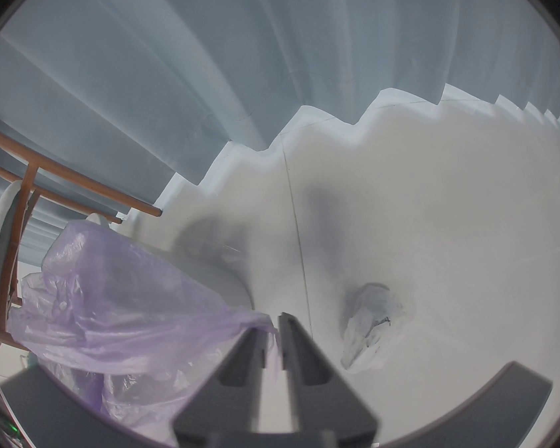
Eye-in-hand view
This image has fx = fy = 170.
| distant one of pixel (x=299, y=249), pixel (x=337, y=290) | pixel (x=299, y=249) |
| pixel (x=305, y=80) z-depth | 27.0 centimeters |
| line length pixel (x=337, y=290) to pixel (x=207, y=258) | 26.2 centimeters |
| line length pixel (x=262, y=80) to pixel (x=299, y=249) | 28.1 centimeters |
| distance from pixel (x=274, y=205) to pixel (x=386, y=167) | 21.2 centimeters |
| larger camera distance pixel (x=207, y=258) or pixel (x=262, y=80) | pixel (x=207, y=258) |
